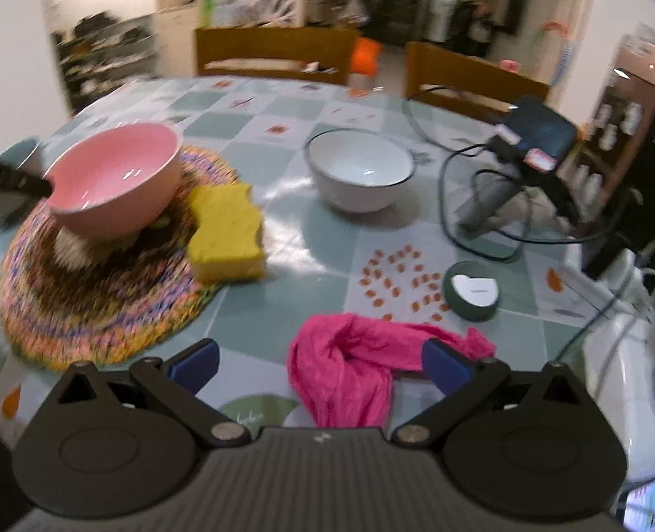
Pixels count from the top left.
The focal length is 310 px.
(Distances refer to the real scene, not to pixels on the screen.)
### distance from the point at <242, 2> to the point at <538, 262>? Roughly is fine. Spell it out.
Two hundred seventy-six centimetres

### which one closer to camera, the point at <410, 436> or the point at <471, 44>?
The point at <410, 436>

### Estimate depth: the point at <437, 524>. Roughly is fine. Spell it out.
Three centimetres

